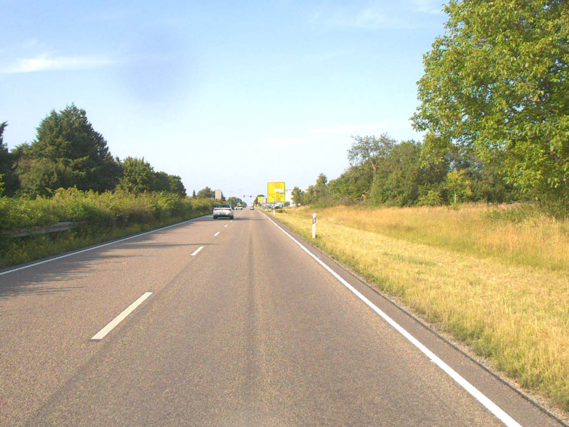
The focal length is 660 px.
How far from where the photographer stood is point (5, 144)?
73365mm

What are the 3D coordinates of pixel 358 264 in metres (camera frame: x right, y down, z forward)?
(1.87, 1.24, 16.68)

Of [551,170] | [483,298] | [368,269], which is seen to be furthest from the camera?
[551,170]

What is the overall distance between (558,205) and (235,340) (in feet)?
70.2

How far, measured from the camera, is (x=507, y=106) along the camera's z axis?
24.1 metres

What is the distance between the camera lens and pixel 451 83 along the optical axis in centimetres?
2664

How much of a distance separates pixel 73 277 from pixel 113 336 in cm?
652

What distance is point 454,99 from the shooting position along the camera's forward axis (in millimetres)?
24900

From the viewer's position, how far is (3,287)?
1190cm

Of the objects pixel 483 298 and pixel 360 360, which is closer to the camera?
pixel 360 360

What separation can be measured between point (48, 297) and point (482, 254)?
12.8m

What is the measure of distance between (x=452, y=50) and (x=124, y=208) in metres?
17.8

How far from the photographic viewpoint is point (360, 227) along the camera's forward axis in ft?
132

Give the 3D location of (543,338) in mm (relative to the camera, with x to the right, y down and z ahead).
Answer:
(2955, 1361, 7597)

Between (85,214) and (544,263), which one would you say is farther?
(85,214)

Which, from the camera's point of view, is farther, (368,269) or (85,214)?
(85,214)

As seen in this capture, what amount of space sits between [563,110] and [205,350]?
2256 cm

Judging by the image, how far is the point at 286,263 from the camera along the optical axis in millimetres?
17301

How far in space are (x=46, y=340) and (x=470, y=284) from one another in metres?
8.98

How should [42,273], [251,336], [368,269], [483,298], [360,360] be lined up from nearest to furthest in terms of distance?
[360,360], [251,336], [483,298], [42,273], [368,269]

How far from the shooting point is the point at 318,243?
25724mm

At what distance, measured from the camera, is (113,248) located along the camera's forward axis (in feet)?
73.1

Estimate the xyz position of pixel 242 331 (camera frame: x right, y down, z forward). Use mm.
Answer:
(-514, 1372, 8034)
